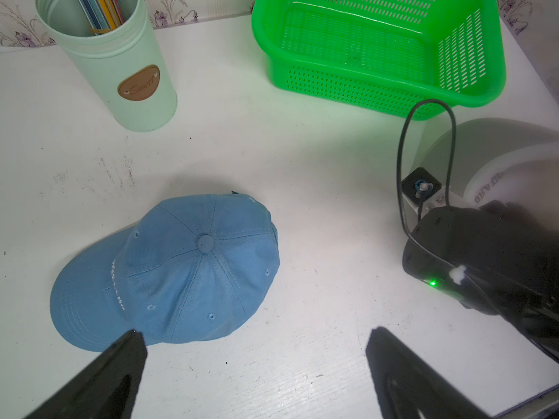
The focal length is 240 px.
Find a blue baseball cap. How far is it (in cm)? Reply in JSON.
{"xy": [180, 275], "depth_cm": 22.3}
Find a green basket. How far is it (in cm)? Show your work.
Position in the image: (362, 86)
Opposite edges: (267, 59), (504, 59)
Apparent span = 504 - 267 = 237 px
True span ≈ 35.2 cm
Depth = focal length · true span / apparent span = 240 · 35.2 / 237 = 35.6 cm
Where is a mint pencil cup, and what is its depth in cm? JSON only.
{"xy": [122, 72], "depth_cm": 27.3}
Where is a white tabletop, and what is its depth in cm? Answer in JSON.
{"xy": [16, 163], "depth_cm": 35.0}
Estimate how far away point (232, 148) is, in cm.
38.3
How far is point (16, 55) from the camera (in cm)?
39.4
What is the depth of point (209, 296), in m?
0.23
